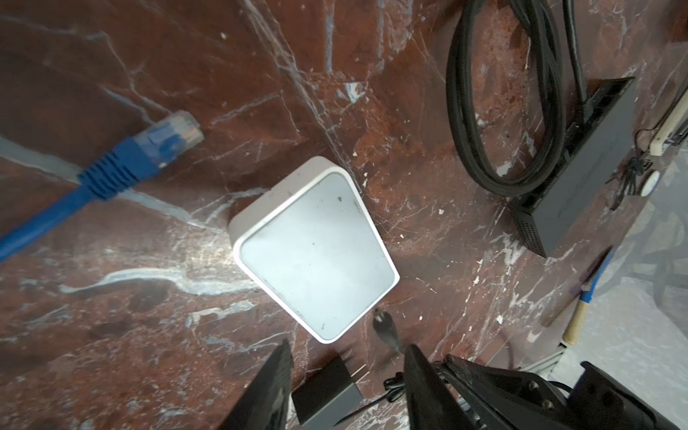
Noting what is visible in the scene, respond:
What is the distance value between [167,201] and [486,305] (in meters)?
0.361

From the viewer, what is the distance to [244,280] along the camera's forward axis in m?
0.154

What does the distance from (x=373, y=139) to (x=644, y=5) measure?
0.326 metres

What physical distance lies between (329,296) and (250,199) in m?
0.072

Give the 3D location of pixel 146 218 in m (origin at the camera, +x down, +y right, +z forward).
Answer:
(0.002, -0.091, 0.119)

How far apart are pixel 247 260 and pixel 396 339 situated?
193 mm

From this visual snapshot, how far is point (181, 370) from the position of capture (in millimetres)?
157

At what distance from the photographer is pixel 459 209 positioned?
0.228m

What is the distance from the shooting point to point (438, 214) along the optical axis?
8.53 inches

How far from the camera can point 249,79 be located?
0.383 ft

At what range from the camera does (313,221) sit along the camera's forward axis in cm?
13.4

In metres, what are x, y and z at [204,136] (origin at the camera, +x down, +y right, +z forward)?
(-0.033, -0.063, 0.117)

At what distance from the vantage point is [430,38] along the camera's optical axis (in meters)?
0.152

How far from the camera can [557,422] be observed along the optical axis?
0.475 ft

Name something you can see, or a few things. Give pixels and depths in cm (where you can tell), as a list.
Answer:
- plug (385, 328): 24.2 cm
- black adapter block (325, 397): 20.0 cm
- dark grey slab (588, 164): 26.2 cm
- coiled thick black cable (497, 105)
- switch (315, 247): 14.1 cm

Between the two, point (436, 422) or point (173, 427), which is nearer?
point (436, 422)

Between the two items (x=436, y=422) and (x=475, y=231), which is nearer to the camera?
(x=436, y=422)

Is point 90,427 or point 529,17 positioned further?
point 529,17
